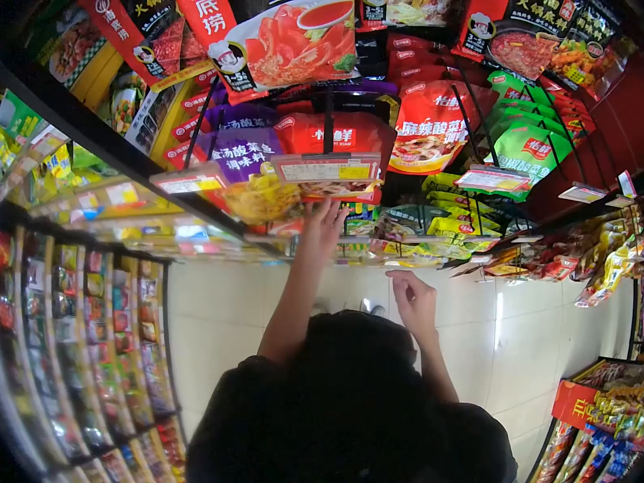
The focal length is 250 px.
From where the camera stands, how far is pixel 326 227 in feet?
1.753

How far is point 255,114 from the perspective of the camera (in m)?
0.336

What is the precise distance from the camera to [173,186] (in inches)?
10.26

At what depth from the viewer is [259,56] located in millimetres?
178

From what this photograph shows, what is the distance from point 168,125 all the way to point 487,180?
0.475m

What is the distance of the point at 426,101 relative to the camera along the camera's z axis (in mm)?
320

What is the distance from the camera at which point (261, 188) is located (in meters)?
0.421

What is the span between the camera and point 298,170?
235mm

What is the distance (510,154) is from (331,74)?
0.363m

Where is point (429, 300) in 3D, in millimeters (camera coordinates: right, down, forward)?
(185, 103, 392)

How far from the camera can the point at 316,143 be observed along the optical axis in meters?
0.337

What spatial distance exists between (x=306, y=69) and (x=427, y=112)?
0.242 meters

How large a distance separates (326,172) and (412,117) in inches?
9.38

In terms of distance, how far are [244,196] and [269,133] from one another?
12.8 cm

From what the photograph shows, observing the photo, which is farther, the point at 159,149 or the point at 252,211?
the point at 252,211

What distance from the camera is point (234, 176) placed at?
15.08 inches

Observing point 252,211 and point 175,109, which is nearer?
point 175,109

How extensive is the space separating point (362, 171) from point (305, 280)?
0.898ft

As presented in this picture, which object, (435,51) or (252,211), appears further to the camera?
(252,211)

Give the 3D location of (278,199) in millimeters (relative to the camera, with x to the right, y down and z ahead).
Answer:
(-82, -79, 463)

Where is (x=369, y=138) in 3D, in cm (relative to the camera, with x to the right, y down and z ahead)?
(6.7, -14.8, 33.0)
